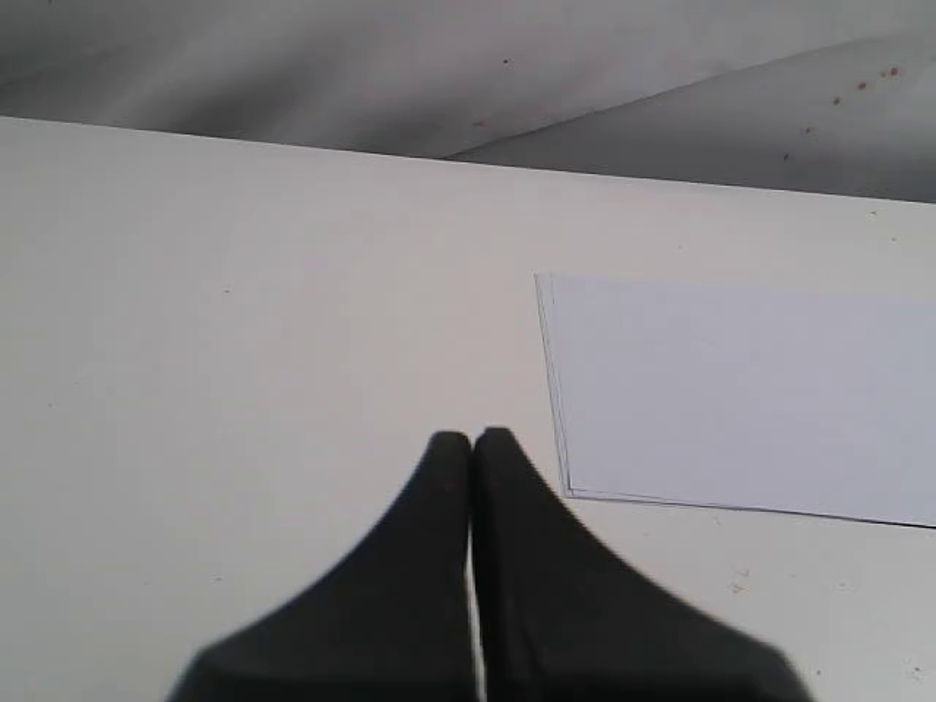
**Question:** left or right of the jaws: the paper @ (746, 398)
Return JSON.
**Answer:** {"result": "right"}

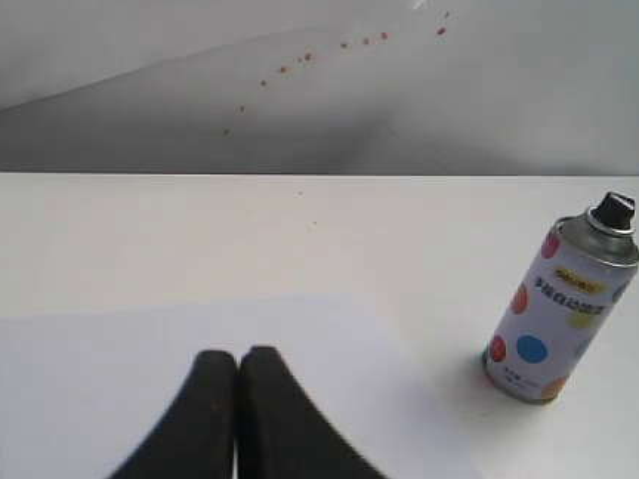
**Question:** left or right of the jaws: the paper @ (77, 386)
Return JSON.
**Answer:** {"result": "left"}

